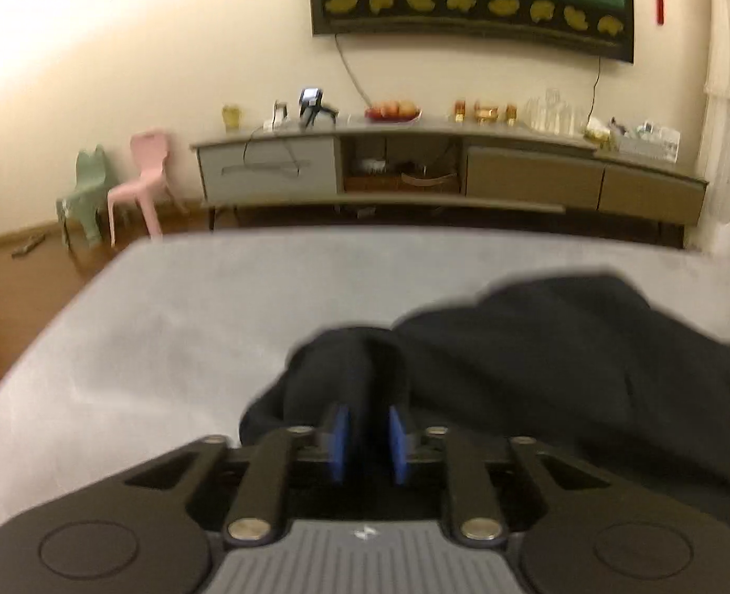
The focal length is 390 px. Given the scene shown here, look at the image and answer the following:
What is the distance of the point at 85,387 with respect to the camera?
0.992ft

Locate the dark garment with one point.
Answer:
[548, 355]

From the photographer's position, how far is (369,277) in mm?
439

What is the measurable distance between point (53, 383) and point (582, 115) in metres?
1.964

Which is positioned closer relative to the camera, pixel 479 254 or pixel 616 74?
pixel 479 254

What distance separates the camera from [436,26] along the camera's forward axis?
51.26 inches

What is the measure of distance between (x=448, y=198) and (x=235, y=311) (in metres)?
1.221

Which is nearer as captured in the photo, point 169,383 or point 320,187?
point 169,383

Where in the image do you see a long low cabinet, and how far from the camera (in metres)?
(522, 177), 1.365 metres

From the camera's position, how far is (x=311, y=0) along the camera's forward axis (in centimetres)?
128.1

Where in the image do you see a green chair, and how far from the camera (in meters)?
(82, 198), 1.665 meters

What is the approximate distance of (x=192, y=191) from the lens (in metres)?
1.919

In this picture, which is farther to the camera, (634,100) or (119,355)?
(634,100)

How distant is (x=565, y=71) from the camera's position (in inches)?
54.05

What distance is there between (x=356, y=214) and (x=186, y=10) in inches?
53.25

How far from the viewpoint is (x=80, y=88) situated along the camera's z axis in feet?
5.156

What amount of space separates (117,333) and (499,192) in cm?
137.7

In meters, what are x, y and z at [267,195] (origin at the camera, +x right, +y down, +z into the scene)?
(-0.398, -0.419, 1.548)

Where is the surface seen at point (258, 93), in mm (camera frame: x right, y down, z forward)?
(-490, -948, 1614)

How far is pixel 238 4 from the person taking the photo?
1367 mm

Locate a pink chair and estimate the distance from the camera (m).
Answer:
(141, 187), 1.640 m
